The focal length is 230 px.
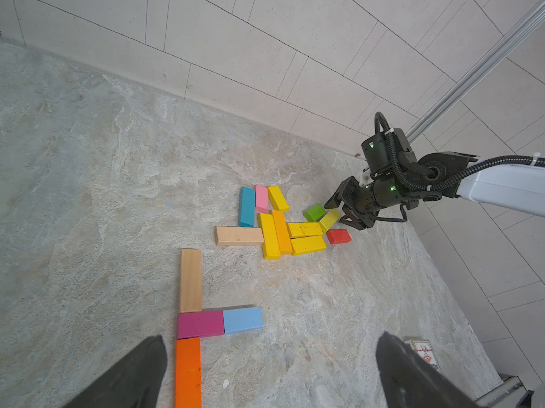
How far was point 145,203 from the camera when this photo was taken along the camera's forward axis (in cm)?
35.9

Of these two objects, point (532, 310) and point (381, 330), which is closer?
point (381, 330)

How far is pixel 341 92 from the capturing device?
0.677m

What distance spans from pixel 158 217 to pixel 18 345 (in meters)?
0.190

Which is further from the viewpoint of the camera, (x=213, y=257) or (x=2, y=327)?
(x=213, y=257)

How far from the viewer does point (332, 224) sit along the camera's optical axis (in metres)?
0.531

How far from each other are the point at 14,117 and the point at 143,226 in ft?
0.811

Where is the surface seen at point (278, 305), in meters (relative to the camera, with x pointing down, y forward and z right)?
(0.156, 0.364, 0.009)

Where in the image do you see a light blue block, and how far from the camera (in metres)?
(243,319), 0.316 metres

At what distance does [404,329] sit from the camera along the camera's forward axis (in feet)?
1.519

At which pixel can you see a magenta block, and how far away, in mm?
(201,324), 290 mm

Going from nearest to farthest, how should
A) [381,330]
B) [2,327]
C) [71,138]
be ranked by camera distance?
[2,327] < [71,138] < [381,330]

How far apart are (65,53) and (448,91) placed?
3.380 ft

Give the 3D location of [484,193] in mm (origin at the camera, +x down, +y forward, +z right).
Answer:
(-13, 334, 310)

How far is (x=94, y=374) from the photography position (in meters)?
0.228

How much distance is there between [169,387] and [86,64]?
0.597m

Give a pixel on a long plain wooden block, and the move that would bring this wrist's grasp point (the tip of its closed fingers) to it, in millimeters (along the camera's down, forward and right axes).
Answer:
[191, 281], offset (47, 223, -113)

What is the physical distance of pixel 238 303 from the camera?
13.36 inches

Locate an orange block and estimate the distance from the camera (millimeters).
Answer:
[188,371], 258 millimeters

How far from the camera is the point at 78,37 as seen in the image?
46.0 centimetres

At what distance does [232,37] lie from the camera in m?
0.516
